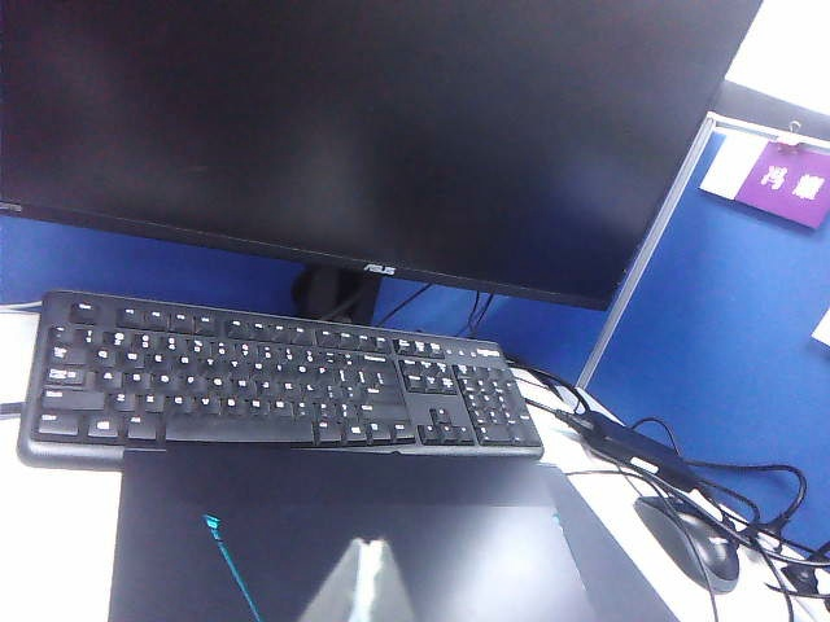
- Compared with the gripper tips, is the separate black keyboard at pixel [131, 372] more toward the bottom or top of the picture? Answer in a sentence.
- The separate black keyboard at pixel [131, 372] is nearer the top of the picture than the gripper tips.
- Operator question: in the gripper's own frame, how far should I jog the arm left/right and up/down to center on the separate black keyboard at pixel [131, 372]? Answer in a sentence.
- It's 210 mm left and 170 mm down in the gripper's frame.
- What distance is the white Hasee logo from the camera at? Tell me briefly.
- Looks like 532 mm.
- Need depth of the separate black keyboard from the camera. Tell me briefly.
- Approximately 434 mm.
